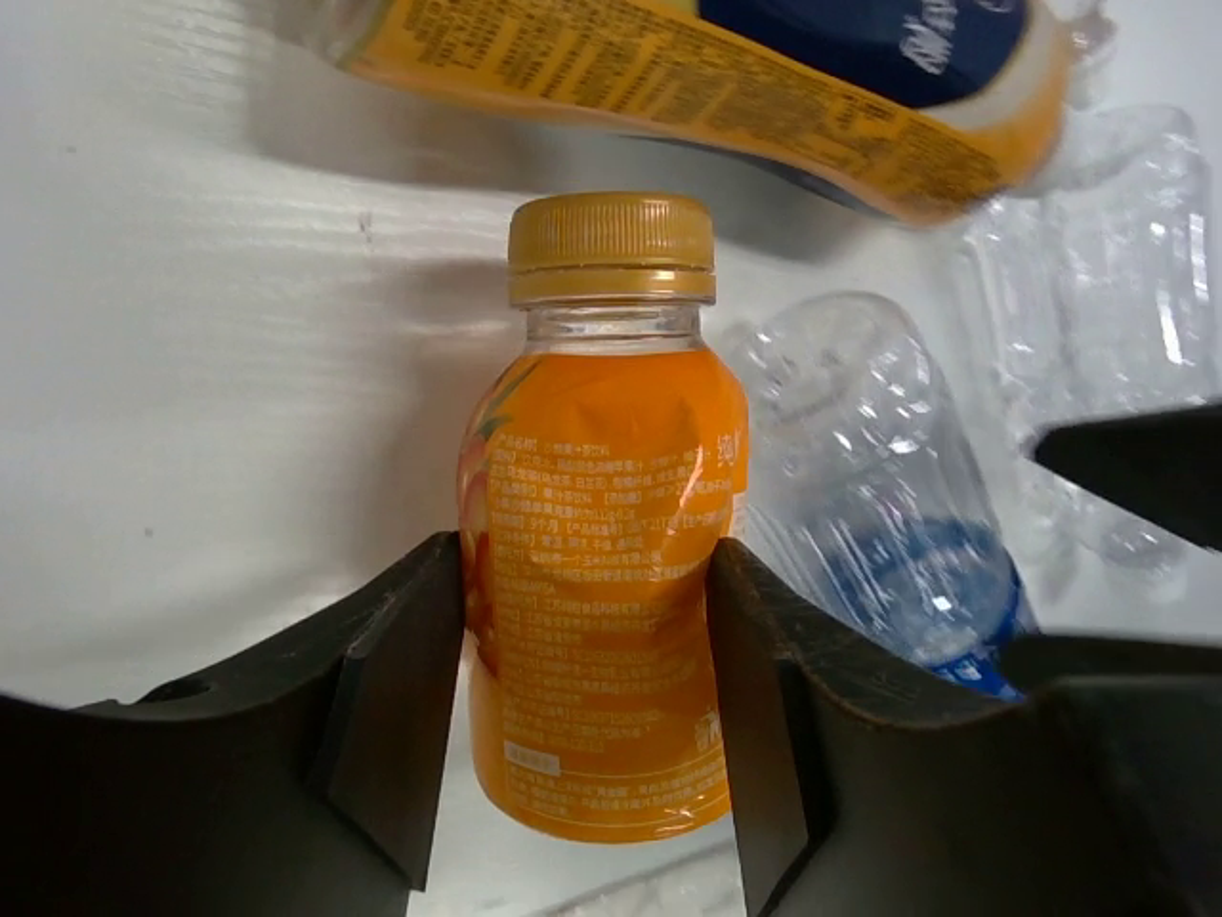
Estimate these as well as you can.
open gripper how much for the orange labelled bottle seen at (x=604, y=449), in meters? 0.049 meters
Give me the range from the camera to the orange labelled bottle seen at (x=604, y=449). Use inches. 4.9 inches
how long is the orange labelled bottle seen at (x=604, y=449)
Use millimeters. 113 millimeters
